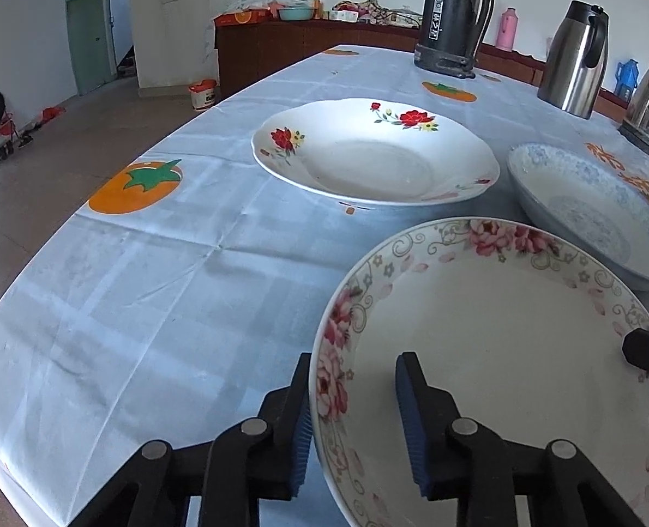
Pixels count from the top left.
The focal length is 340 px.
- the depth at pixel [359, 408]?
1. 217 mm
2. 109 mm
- 2.
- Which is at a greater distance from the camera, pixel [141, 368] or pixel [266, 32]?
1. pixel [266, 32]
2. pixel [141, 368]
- 1.
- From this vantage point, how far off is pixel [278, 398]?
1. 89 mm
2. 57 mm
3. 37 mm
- 1.
